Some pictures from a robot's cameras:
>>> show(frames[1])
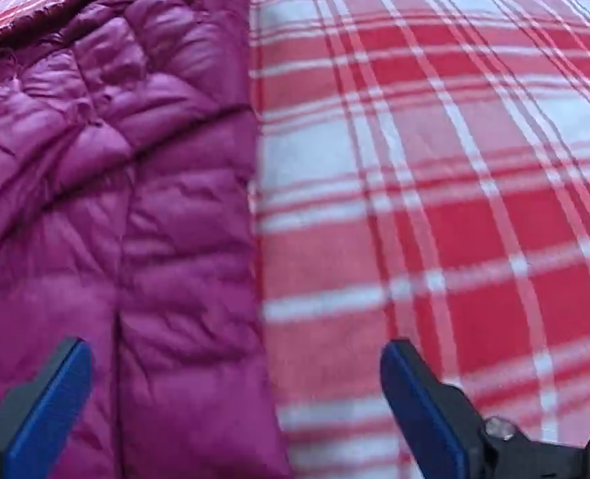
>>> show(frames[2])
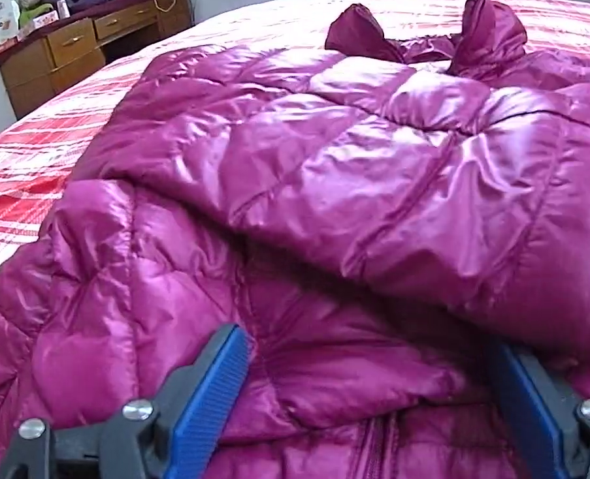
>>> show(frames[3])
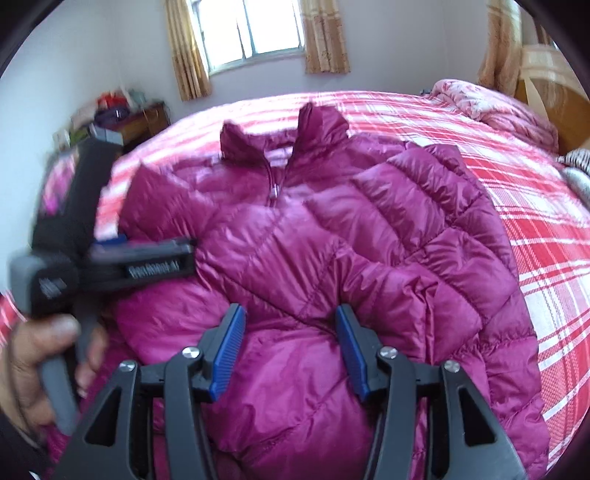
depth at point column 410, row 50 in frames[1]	257 millimetres
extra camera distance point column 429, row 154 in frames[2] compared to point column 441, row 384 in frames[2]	23 millimetres
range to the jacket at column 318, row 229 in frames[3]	141 millimetres
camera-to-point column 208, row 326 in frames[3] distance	114 millimetres
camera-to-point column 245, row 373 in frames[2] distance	113 millimetres
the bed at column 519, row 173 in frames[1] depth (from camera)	188 millimetres
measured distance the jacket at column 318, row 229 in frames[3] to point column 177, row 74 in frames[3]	2425 millimetres
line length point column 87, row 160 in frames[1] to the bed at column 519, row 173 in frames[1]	210 millimetres
